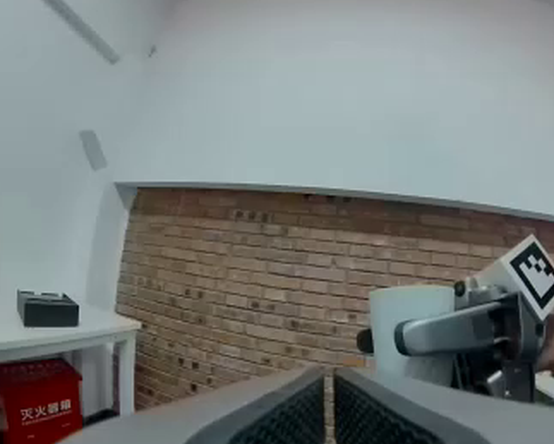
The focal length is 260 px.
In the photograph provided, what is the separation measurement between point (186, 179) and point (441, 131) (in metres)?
1.137

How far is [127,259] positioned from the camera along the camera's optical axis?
1.393 meters

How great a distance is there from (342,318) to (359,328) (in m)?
0.083

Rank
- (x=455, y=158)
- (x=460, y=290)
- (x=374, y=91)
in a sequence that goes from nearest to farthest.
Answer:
(x=460, y=290) → (x=455, y=158) → (x=374, y=91)

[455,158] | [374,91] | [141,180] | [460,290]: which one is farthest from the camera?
[141,180]

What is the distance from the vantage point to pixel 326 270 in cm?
105.9

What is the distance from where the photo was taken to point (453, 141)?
2.921 feet

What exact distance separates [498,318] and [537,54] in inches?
67.46

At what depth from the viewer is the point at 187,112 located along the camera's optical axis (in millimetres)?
1302

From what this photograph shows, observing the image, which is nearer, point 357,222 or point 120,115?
point 357,222

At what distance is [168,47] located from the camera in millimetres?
1516

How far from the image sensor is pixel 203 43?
1.422 m

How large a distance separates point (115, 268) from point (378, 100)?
158.5 cm

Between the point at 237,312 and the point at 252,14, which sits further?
the point at 252,14

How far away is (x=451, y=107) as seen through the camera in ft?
3.030

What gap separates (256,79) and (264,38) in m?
0.306

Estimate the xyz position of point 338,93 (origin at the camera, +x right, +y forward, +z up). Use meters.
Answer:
(0.256, 1.082, 0.580)

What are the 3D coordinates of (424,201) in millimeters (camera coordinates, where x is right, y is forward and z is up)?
(573, 911, 92)

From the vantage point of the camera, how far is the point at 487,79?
35.53 inches

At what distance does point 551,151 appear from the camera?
74.7 centimetres

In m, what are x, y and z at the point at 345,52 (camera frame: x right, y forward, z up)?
(0.301, 1.131, 0.839)

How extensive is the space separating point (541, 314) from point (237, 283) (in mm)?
1122
